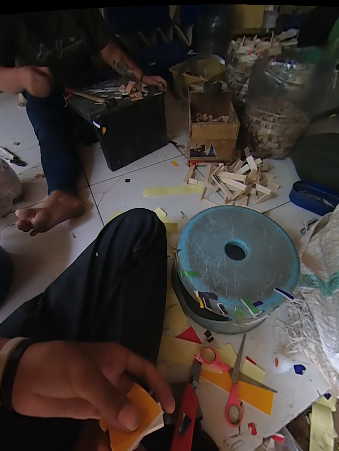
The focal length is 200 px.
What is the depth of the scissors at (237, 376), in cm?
40.7
